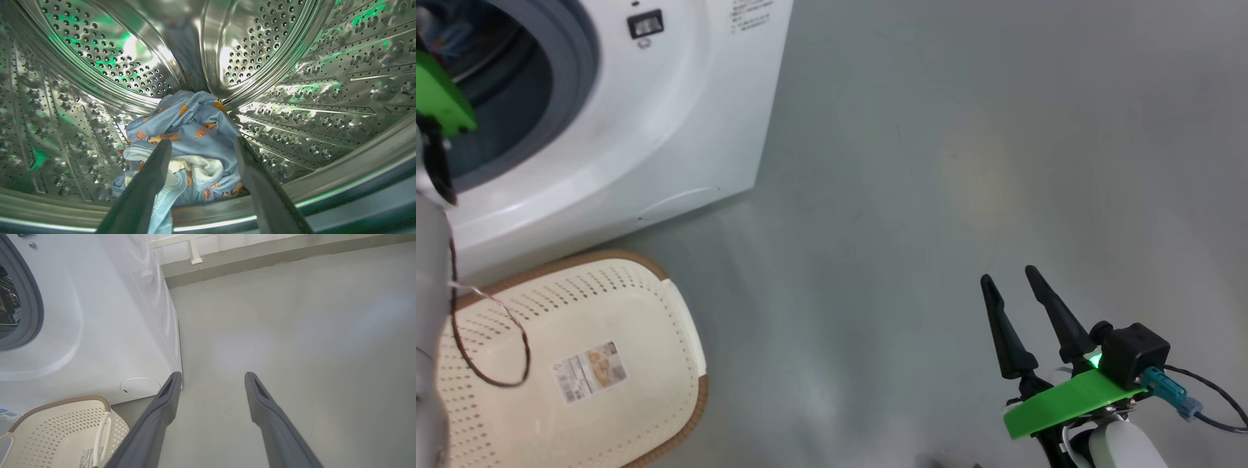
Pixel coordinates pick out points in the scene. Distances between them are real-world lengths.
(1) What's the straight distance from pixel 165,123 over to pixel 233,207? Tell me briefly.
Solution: The straight-line distance between pixel 165,123 and pixel 233,207 is 0.148m.
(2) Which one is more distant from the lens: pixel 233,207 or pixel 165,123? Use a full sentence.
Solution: As for pixel 233,207 and pixel 165,123, the farther away is pixel 165,123.
